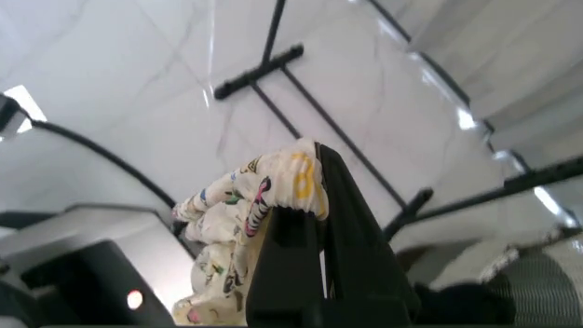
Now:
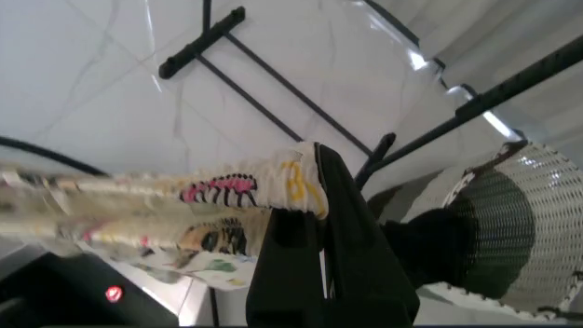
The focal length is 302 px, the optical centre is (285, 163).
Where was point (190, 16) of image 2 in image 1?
[252, 46]
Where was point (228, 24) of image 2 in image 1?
[286, 58]
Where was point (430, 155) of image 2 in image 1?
[467, 218]
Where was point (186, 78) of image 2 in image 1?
[238, 102]
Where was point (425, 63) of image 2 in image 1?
[473, 124]
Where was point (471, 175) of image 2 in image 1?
[514, 252]
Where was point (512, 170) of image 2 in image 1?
[561, 254]
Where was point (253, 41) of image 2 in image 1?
[306, 78]
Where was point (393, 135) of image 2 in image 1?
[431, 191]
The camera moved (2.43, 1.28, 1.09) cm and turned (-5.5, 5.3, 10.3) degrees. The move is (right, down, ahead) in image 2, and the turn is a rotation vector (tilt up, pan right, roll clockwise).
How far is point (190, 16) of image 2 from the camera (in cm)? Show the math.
Match in image 1: (252, 46)
Lens distortion: small
Without the rotation = (252, 46) rotated by (5.5, -5.3, -10.3) degrees = (197, 20)
Shift in x = 197 - 190 = 7 px, too small to triangulate
Depth by eye: about 106.2 cm
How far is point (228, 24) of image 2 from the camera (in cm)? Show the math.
Match in image 1: (286, 58)
Lens distortion: small
Without the rotation = (286, 58) rotated by (5.5, -5.3, -10.3) degrees = (235, 28)
Shift in x = 235 - 228 = 7 px, too small to triangulate
Depth by eye: about 105.6 cm
